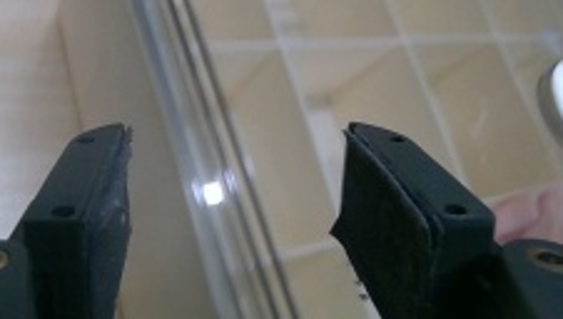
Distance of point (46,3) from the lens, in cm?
18.7

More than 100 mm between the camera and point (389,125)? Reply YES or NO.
YES

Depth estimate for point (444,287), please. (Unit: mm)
78

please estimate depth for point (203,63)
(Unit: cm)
11.1

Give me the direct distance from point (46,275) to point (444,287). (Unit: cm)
5.3

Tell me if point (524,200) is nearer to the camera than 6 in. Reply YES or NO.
NO

